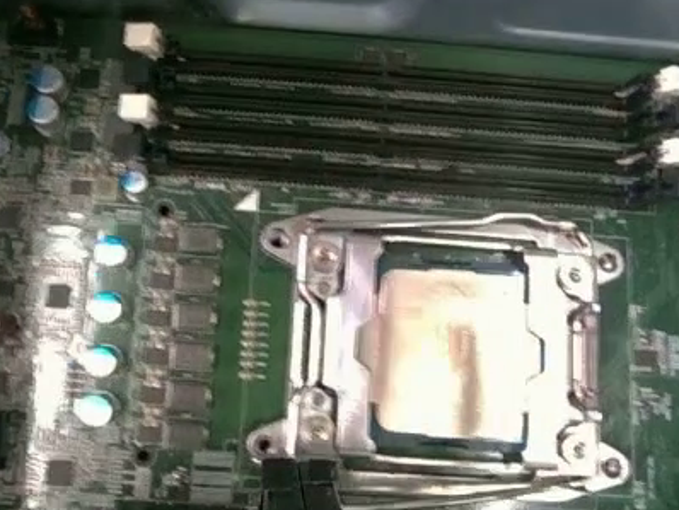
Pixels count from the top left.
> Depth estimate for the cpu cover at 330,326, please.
Roughly 18 centimetres.
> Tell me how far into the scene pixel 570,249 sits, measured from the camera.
Close to 20 centimetres.
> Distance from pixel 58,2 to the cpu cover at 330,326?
Approximately 12 centimetres.
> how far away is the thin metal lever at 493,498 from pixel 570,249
Around 7 centimetres.
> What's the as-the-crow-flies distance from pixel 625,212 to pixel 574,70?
~4 centimetres
